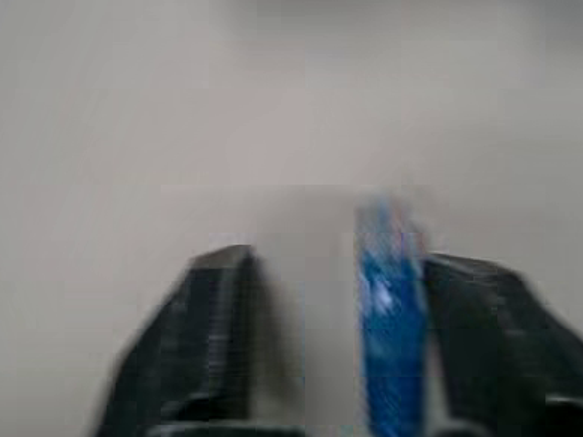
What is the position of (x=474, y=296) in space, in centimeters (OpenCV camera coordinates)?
(2.6, 1.1, 8.4)

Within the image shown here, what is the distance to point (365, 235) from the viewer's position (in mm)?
106

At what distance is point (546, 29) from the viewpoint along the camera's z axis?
0.422ft

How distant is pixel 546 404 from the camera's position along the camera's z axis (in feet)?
0.212

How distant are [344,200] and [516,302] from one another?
4.0 centimetres

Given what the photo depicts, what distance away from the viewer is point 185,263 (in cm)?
10.2

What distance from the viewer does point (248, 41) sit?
0.116m

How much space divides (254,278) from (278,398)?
0.068ft

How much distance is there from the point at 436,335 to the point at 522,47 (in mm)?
67

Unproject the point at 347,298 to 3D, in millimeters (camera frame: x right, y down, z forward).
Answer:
(10, 14, 102)

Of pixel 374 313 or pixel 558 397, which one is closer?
pixel 558 397

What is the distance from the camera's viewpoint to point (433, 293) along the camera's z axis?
0.102 m

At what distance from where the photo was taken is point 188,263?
10.2 cm

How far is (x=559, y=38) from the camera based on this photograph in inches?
5.07

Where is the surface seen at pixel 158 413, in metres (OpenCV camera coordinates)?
(-0.014, 0.021, 0.061)

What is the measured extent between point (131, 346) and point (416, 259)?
0.054 metres

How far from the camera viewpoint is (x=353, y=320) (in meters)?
0.100

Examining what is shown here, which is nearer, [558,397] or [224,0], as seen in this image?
[558,397]

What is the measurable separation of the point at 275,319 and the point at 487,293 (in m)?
0.036

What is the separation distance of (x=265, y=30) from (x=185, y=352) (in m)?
0.072
